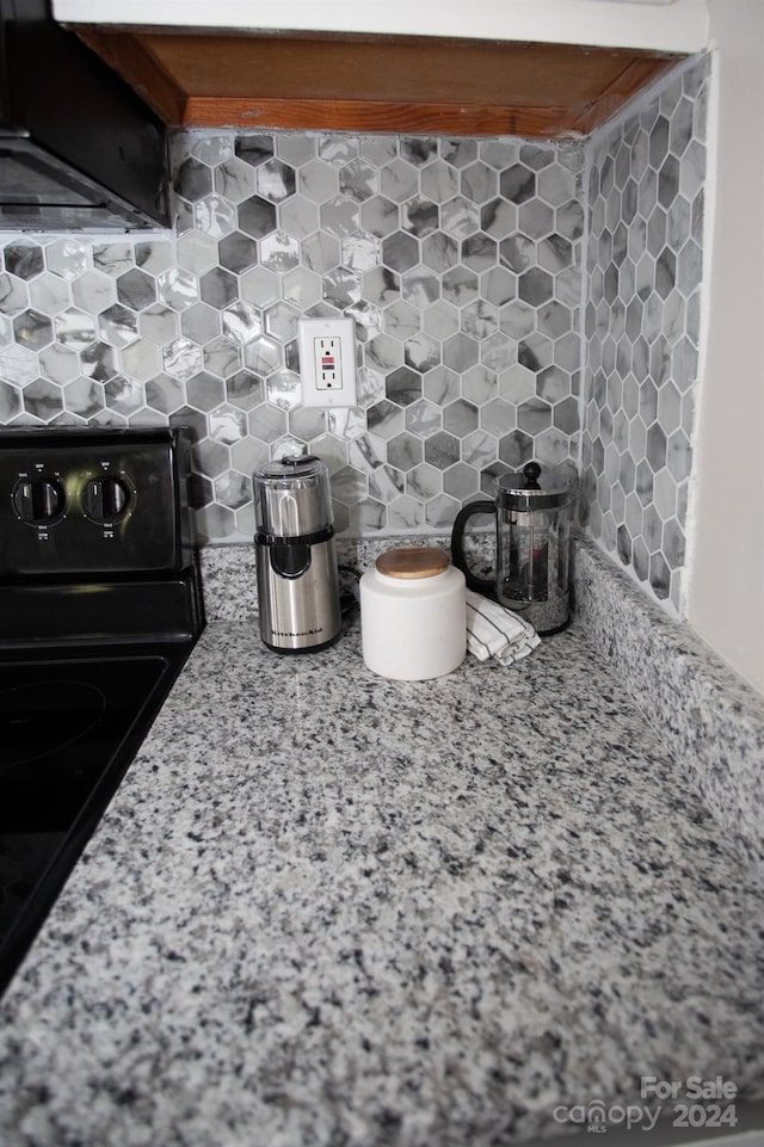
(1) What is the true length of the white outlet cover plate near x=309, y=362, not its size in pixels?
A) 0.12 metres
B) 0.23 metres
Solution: A)
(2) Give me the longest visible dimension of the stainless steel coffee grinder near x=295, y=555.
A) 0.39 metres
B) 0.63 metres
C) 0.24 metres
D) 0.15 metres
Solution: C)
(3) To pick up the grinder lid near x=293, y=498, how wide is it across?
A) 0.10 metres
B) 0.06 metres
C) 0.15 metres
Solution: A)
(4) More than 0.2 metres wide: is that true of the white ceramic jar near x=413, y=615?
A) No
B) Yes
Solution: A)
